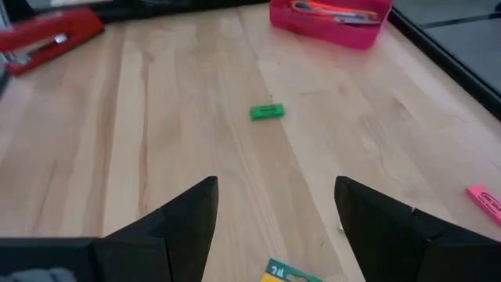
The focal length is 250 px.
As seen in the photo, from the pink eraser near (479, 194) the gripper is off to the left.
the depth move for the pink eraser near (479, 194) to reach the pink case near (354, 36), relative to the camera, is farther
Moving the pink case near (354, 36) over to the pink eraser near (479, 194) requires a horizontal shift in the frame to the right.
